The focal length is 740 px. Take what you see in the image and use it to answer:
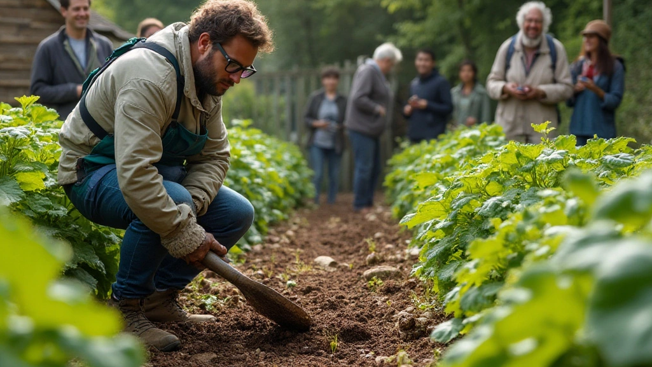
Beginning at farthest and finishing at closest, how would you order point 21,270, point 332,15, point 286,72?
point 332,15
point 286,72
point 21,270

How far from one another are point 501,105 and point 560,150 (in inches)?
151

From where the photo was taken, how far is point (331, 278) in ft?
16.6

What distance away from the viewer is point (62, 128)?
12.1ft

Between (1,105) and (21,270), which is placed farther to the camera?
(1,105)

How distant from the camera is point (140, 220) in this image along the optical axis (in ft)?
11.1

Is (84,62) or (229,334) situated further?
(84,62)

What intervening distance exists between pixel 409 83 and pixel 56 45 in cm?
1450

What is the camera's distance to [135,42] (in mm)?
3617

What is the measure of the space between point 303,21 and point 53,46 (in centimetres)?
1833

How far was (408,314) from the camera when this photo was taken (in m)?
3.65

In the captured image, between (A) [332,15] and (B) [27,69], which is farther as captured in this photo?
(A) [332,15]

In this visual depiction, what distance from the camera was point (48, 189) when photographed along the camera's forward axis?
12.5ft

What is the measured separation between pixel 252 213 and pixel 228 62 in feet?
3.20

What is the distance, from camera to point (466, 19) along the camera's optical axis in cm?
1586

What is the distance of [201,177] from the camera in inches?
149

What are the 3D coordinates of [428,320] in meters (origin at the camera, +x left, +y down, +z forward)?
(-0.48, 0.64, 3.48)

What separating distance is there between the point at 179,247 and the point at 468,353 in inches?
78.6

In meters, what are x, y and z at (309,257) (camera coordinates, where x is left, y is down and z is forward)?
(0.13, 0.59, 5.93)

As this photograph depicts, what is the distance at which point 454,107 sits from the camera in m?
11.1

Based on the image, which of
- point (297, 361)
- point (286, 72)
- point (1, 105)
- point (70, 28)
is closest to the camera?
point (297, 361)

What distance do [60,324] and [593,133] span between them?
6.09 metres

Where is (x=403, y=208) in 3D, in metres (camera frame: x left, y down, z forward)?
(-0.76, 0.24, 7.29)
